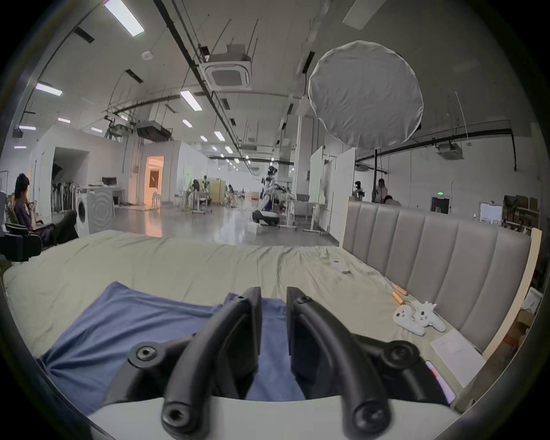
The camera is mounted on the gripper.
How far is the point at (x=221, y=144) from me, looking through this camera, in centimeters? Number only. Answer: 706.1
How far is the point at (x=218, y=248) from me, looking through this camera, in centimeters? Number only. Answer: 93.9
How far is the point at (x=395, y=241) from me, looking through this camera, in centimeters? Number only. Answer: 61.9
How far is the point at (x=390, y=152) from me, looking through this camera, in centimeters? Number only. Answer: 593.0
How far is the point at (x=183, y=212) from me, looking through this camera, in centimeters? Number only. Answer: 525.0
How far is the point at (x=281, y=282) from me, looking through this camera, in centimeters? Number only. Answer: 62.6
